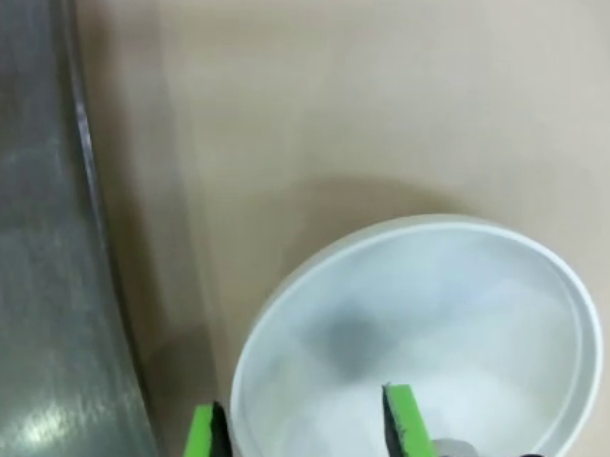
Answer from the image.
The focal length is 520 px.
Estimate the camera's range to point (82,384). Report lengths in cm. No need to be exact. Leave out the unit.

18

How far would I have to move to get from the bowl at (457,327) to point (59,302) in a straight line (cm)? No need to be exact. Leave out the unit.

14

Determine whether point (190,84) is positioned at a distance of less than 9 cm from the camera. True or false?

false

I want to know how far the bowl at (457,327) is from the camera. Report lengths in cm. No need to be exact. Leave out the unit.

18

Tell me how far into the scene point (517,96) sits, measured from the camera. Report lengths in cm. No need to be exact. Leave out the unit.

17

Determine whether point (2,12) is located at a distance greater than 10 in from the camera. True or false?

false

